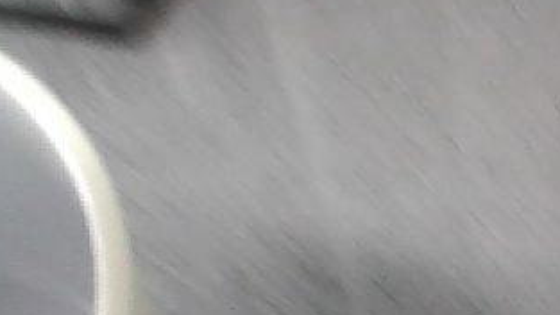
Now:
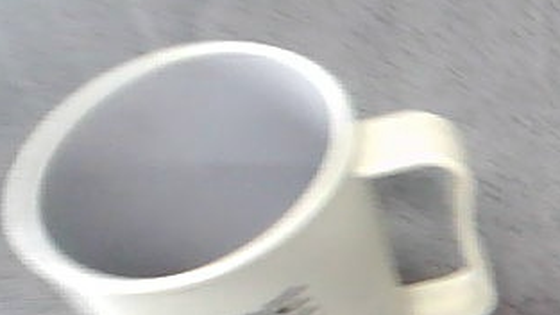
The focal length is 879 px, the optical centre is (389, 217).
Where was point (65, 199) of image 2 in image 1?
out of view
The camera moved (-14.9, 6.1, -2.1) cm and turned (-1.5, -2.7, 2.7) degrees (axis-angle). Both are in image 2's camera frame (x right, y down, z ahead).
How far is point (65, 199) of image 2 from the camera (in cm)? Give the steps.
Match in image 1: out of view, so can't triangulate
Depth by eye ≈ 22.7 cm
